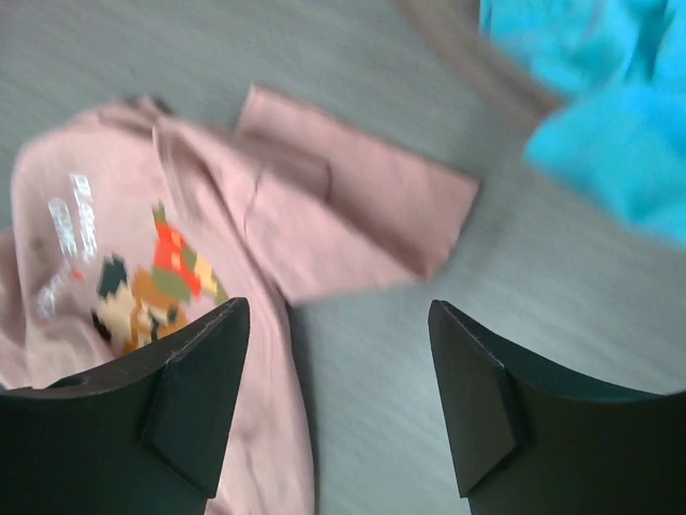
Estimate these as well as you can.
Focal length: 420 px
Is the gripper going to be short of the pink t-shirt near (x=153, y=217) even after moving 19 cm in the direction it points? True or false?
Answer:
false
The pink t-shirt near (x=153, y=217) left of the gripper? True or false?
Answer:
true
